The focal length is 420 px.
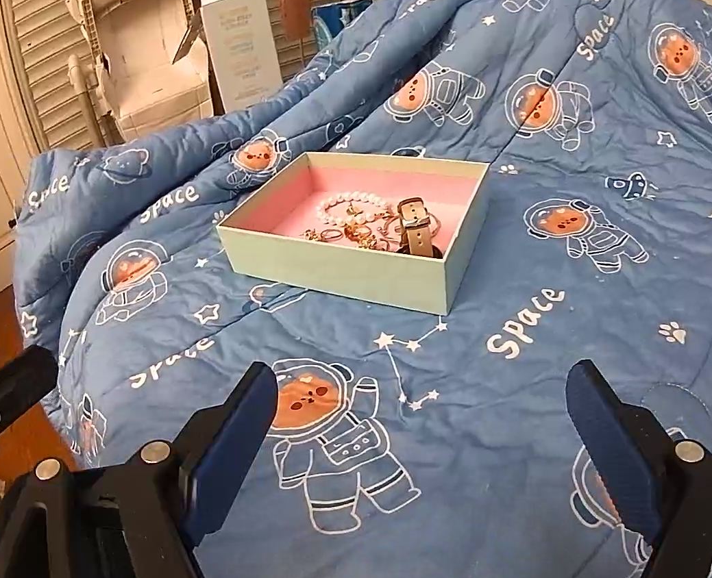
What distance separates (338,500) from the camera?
193 mm

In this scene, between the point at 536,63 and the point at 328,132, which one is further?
the point at 328,132

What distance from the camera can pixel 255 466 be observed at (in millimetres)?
218

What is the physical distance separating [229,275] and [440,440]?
0.768ft

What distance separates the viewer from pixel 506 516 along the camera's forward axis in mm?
172

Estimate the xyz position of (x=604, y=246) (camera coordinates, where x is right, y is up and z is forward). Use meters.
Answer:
(0.202, 0.032, 0.300)

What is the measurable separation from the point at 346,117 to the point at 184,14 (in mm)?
1122

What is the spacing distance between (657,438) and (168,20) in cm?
160.0

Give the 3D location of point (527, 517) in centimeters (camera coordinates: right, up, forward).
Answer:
(7.7, -11.3, 16.9)

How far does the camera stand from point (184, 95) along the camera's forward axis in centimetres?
114.3

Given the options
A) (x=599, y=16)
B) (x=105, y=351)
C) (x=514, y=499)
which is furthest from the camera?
(x=599, y=16)

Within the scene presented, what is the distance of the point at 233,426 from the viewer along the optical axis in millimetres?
88

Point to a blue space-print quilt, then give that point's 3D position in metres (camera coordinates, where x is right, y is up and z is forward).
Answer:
[625, 287], at (0.195, -0.002, 0.262)

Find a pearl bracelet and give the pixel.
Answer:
(345, 204)

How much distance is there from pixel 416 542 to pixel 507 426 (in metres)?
0.082

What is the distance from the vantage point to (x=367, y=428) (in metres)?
0.232

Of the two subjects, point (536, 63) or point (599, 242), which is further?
point (536, 63)

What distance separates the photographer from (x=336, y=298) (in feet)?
1.060

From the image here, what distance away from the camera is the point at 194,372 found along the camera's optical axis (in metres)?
0.281

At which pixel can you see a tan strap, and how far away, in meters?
(418, 228), 0.292 meters
